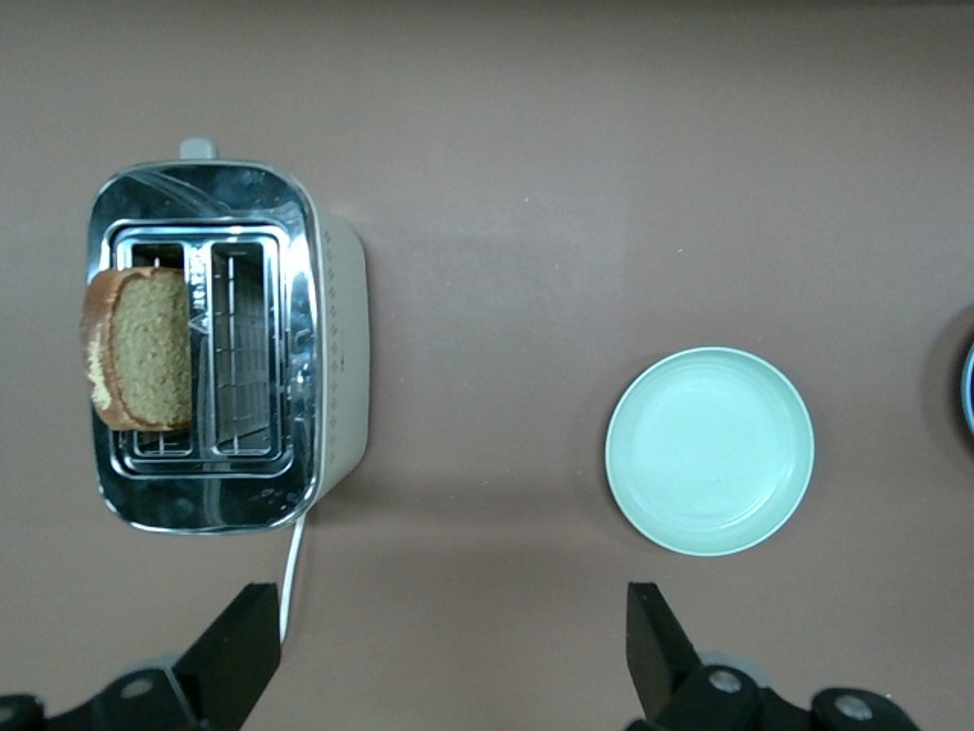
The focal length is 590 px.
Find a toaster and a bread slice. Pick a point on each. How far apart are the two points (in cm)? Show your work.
Toaster: pixel (271, 267), depth ~ 38.3 cm
Bread slice: pixel (137, 308), depth ~ 36.2 cm
Difference in the image plane ~ 8.1 cm
Depth difference = 38.3 - 36.2 = 2.1 cm
Straight-line distance = sqrt(difference in the image plane**2 + depth difference**2) = sqrt(8.1**2 + 2.1**2) = 8.4 cm
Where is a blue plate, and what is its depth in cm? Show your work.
Pixel: (711, 440)
Edge pixels: (709, 347), (709, 555)
Span in the image = 555 - 347 = 208 px
Physical span ~ 19.9 cm
Distance from the camera = focal length * physical span / span in the image = 590 * 19.9 / 208 = 56.4 cm
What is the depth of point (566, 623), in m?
0.58
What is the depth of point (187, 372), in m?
0.41
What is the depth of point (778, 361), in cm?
57.6
